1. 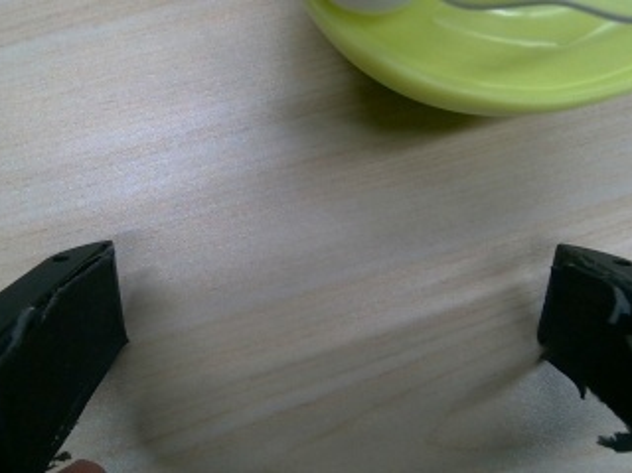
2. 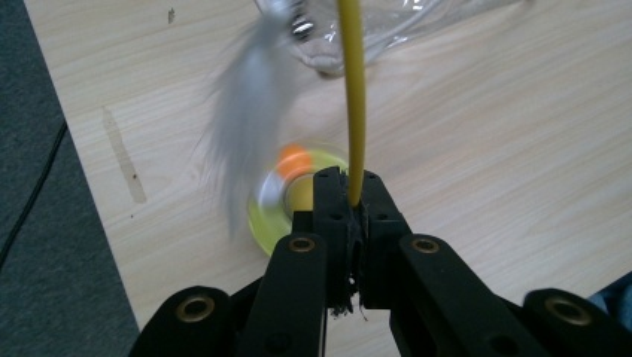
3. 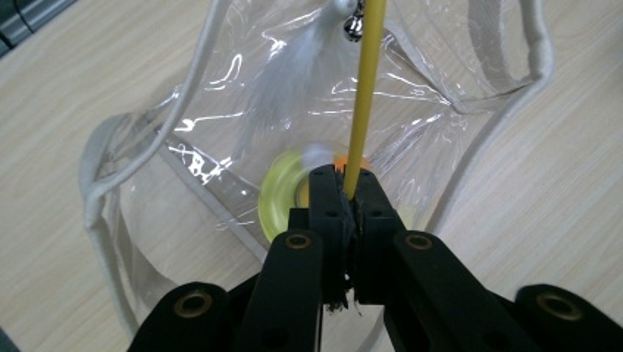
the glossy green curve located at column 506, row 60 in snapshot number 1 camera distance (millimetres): 67
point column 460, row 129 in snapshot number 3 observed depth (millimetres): 317
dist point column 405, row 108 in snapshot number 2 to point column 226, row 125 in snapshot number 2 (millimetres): 162
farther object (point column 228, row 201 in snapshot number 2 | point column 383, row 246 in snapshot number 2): point column 228, row 201 in snapshot number 2
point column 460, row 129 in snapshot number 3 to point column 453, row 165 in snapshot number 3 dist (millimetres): 37
